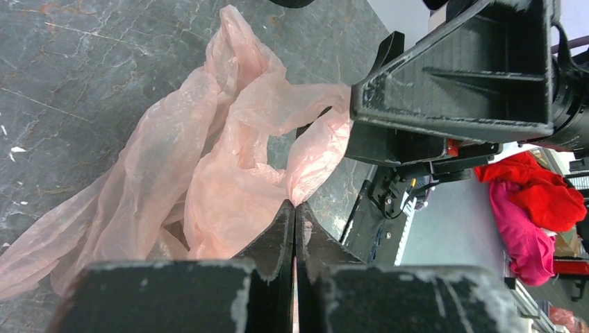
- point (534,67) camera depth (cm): 12.9
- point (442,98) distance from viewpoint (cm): 12.6
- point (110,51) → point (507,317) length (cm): 35.1
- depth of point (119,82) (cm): 28.7
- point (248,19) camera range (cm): 40.1
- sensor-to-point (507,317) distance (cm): 2.9
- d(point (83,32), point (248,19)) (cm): 19.6
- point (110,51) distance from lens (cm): 28.7
